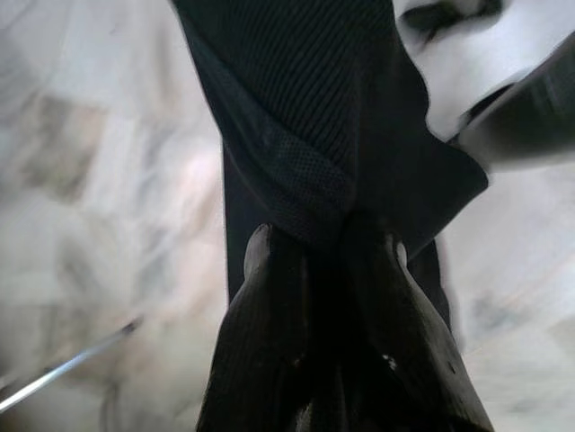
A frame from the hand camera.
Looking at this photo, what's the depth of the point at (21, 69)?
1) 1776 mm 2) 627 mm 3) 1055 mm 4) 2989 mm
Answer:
3)
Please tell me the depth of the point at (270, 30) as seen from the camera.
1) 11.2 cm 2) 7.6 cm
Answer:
2)
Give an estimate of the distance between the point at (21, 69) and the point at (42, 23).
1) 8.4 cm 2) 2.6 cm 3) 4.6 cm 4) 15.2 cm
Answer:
4)
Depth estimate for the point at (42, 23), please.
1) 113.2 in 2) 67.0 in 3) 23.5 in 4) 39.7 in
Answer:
4)
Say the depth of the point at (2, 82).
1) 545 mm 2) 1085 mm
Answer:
2)
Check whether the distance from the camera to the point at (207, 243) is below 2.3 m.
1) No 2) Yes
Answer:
2)
